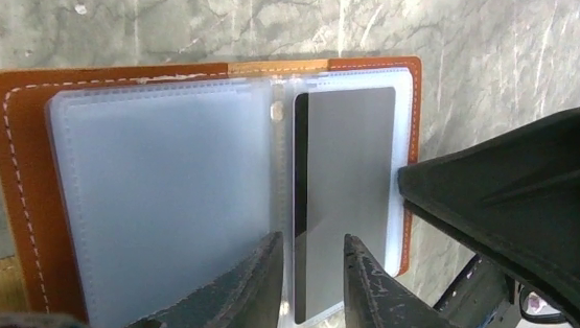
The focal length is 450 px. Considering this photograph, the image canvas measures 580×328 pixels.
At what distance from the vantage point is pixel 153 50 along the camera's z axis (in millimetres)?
122

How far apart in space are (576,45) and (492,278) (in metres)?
0.211

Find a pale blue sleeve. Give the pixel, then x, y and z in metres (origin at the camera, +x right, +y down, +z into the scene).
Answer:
(161, 197), at (-0.035, 0.009, 0.126)

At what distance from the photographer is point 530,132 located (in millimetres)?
158

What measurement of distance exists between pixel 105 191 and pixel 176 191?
0.063 feet

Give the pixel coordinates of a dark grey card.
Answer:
[344,197]

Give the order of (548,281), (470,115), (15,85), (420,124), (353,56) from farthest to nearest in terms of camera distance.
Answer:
(470,115)
(420,124)
(353,56)
(548,281)
(15,85)

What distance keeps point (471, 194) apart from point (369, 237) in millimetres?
48

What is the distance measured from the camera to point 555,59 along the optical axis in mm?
331

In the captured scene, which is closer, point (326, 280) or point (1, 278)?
point (1, 278)

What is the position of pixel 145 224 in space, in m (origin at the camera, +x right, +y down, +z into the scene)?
(-0.038, 0.016, 0.124)

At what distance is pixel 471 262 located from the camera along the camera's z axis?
0.977 feet

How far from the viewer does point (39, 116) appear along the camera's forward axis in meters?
0.105

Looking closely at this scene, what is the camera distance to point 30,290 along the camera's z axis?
0.110 meters

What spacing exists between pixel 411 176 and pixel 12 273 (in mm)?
139

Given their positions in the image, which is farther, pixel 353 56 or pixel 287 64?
pixel 353 56

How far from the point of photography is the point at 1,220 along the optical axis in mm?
105

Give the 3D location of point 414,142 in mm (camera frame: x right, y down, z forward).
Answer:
(59, -10, 209)

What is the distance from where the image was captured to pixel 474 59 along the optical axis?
0.243 metres
